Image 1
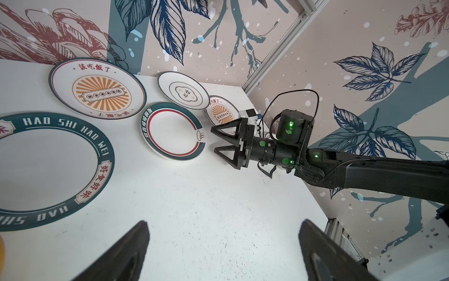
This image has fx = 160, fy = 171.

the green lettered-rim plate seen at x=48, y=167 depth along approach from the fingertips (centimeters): 14.7
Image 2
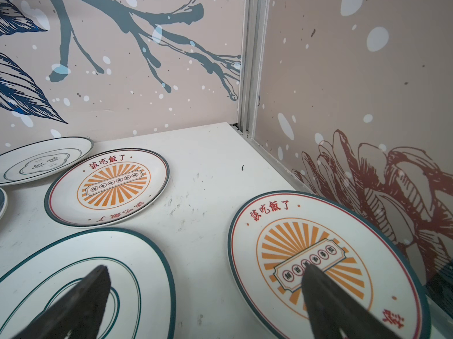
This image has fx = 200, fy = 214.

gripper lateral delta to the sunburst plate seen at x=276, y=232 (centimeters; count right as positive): +8.8
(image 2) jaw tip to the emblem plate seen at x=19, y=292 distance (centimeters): 21.8
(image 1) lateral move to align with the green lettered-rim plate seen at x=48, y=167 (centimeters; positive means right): -27.8
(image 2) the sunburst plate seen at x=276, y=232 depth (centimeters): 24.1
